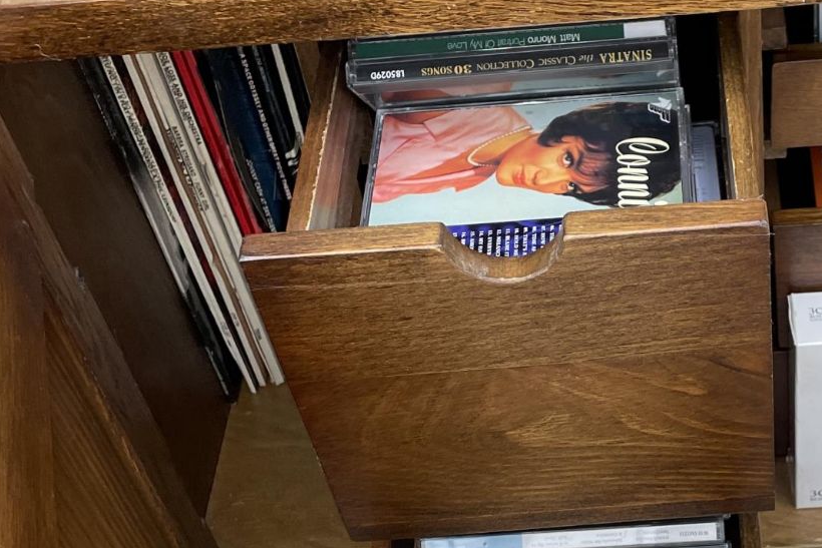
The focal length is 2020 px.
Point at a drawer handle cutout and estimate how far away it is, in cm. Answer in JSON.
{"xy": [500, 262], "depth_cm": 75.5}
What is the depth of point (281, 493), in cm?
106.4
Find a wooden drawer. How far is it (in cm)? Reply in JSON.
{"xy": [525, 350], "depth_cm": 76.7}
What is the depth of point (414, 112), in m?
0.84
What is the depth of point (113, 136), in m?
0.98
